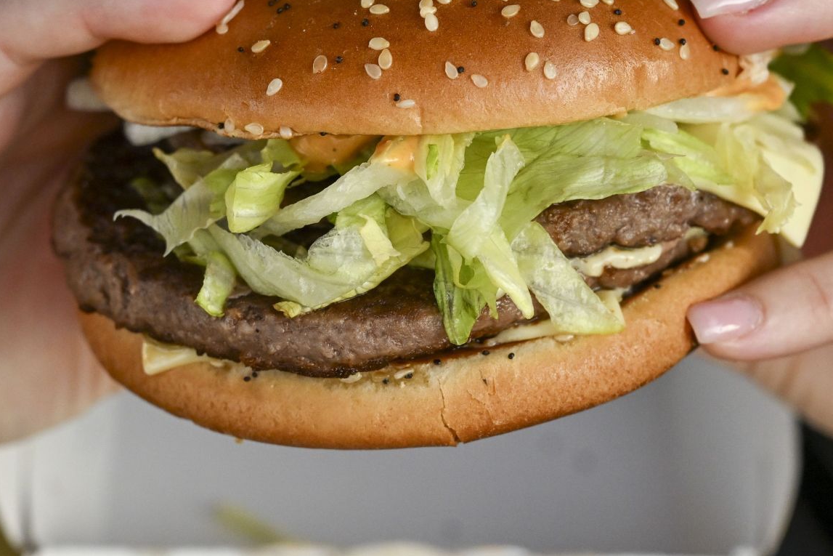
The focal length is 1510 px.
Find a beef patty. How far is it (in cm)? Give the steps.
Pixel: (339, 327)
Edge pixels: (71, 277), (752, 221)
Size in pixels = sqrt((752 - 71)**2 + (277 - 221)**2) = 683 px
Actual size ~ 9.8 cm
Depth = focal length * actual size / size in pixels = 1510 * 9.8 / 683 = 21.7 cm
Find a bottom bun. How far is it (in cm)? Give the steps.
Pixel: (449, 381)
Edge pixels: (120, 381), (773, 264)
Size in pixels = sqrt((773 - 120)**2 + (381 - 264)**2) = 663 px
Actual size ~ 9.1 cm
Depth = focal length * actual size / size in pixels = 1510 * 9.1 / 663 = 20.7 cm
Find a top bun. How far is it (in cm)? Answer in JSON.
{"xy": [477, 43], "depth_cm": 19.5}
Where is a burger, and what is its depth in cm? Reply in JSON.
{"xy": [433, 183], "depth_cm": 20.2}
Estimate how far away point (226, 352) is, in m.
0.21
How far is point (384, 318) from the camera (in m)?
0.21
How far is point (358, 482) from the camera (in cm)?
30.4
